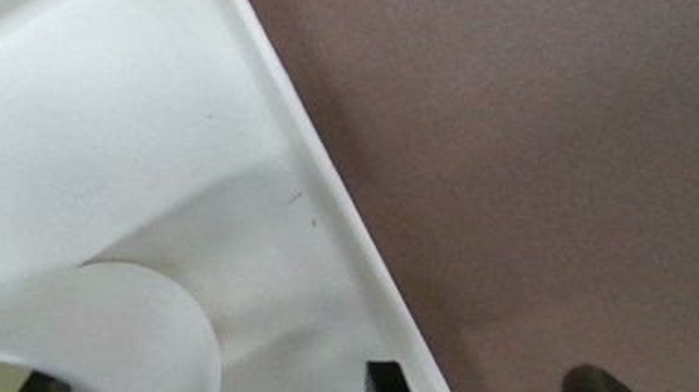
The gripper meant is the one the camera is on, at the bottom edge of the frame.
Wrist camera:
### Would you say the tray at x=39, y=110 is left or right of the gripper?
Left

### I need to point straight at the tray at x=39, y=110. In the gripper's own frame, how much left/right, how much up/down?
0.050m to the left and 0.061m up

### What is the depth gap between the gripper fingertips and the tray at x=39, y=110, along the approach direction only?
0.038m

